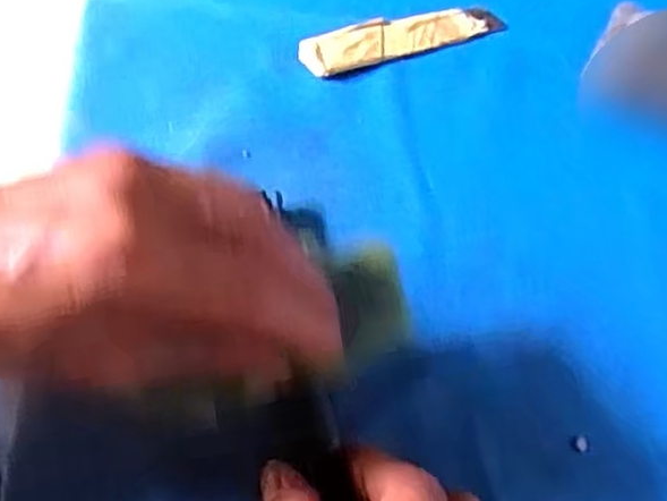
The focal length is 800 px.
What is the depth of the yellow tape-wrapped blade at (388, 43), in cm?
41.0
